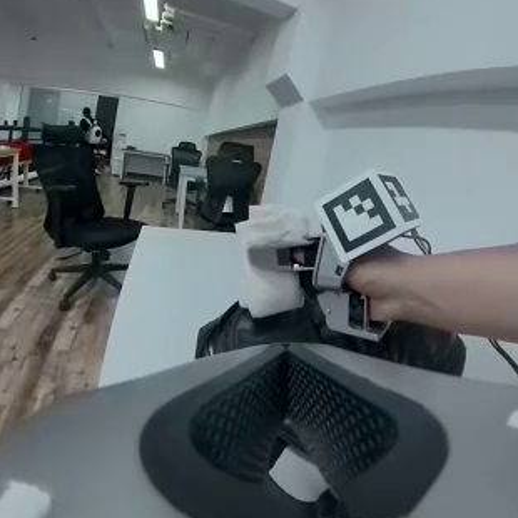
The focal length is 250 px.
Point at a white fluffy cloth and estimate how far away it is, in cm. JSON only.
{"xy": [268, 289], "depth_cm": 31.7}
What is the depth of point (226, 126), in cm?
407.0
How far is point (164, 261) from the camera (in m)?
0.580
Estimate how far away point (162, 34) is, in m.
3.306
